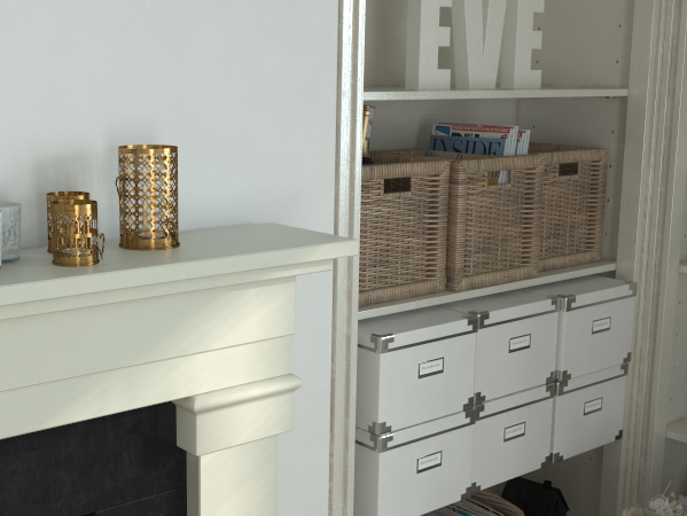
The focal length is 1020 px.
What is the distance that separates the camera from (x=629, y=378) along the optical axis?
2.48 metres

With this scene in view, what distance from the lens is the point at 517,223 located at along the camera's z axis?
2226mm

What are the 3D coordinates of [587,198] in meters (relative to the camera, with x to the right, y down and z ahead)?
(0.57, -0.14, 2.43)

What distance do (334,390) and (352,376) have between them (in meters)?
0.05

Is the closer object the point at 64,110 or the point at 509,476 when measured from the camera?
the point at 64,110

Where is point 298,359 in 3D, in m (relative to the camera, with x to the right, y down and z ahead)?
(-0.08, 0.18, 1.77)

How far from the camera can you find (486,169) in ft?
6.92

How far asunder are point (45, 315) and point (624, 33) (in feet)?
5.44

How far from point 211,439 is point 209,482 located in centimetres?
7

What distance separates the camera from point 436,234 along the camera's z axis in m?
2.08

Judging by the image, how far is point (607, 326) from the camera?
234cm

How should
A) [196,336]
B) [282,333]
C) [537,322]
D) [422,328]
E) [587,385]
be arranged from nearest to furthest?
[196,336] < [282,333] < [422,328] < [537,322] < [587,385]

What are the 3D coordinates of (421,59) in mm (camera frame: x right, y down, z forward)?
(155, -399, 2054)

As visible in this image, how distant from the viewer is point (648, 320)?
2475mm

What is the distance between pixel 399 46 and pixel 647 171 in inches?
25.4

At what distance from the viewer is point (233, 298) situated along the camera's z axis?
1.43 metres

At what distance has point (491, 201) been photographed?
7.06 ft

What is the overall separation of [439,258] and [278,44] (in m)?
0.64

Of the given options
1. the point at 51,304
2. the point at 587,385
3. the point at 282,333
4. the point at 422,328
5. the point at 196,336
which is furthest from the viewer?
the point at 587,385

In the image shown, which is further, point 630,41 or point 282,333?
point 630,41

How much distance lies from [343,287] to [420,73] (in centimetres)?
51

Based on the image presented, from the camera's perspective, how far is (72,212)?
124 cm

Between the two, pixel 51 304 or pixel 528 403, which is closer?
pixel 51 304
